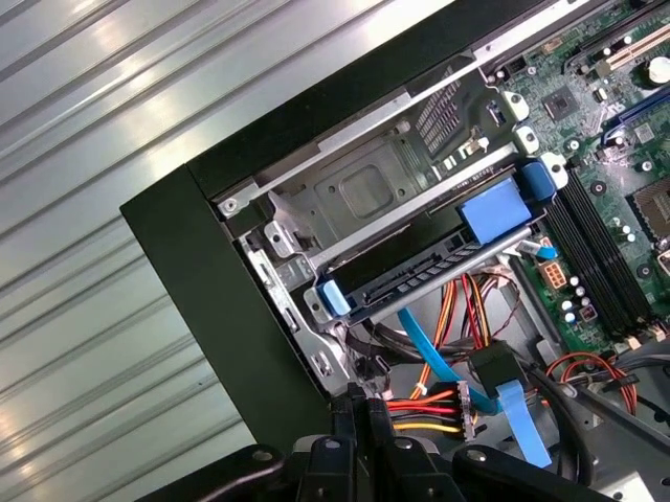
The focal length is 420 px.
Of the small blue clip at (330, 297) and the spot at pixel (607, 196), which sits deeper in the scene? The spot at pixel (607, 196).
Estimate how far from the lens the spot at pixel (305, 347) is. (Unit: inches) ~7 in.
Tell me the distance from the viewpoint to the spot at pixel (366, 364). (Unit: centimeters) ~28 cm.
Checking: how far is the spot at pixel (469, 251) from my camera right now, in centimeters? ~20 cm.
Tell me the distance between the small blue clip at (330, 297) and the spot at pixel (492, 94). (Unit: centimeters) ~12 cm.
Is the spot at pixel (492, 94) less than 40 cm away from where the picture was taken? Yes.
